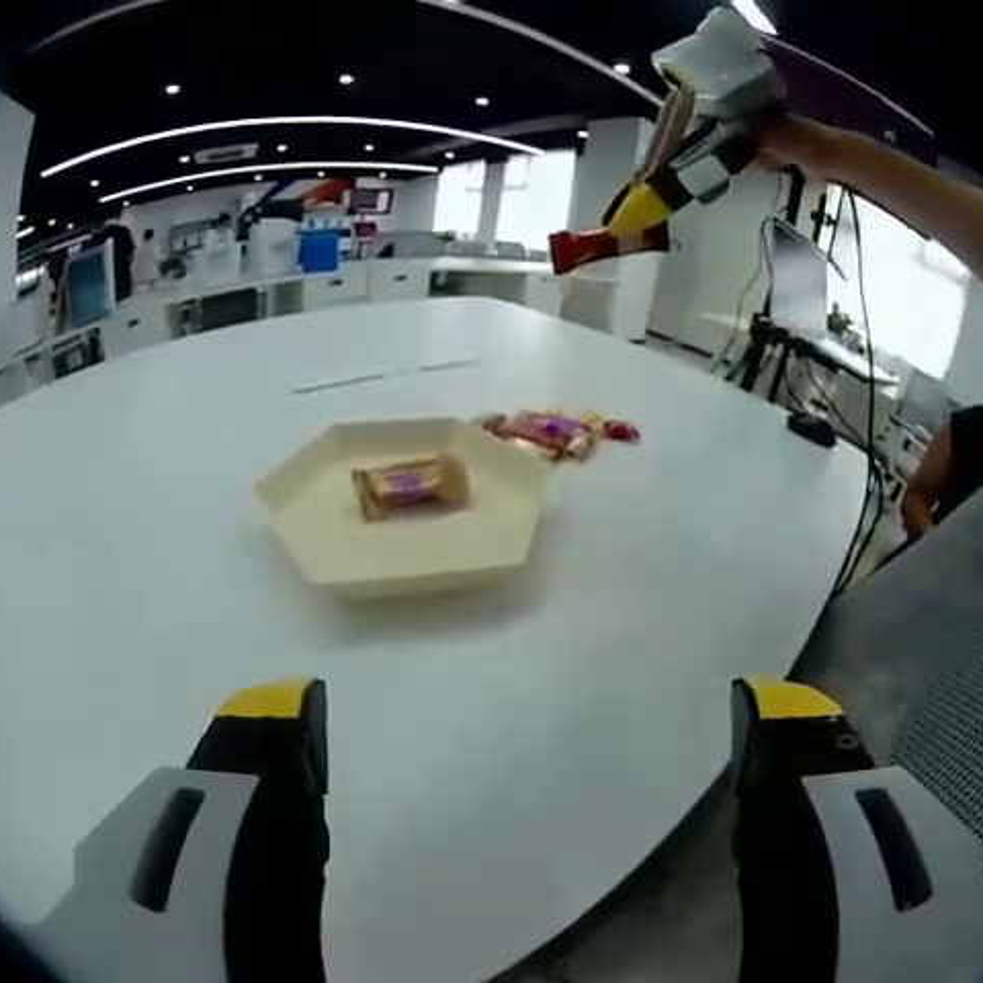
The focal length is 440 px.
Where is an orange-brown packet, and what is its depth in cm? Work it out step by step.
Pixel: (410, 486)
Edges: (358, 498), (467, 476)
Size in pixels = sqrt((467 - 358)**2 + (498 - 476)**2) = 111 px
True size ~ 7.8 cm
Depth = focal length * true size / size in pixels = 440 * 7.8 / 111 = 30.9 cm
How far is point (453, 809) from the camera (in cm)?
14.3
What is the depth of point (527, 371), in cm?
62.3
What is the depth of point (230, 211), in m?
4.02
